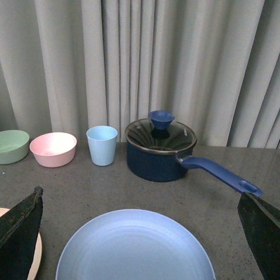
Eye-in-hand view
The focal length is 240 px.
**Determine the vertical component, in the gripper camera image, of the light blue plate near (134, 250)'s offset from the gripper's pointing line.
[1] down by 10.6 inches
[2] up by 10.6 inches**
[1] down by 10.6 inches

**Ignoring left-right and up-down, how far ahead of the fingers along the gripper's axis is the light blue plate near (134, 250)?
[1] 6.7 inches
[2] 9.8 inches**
[1] 6.7 inches

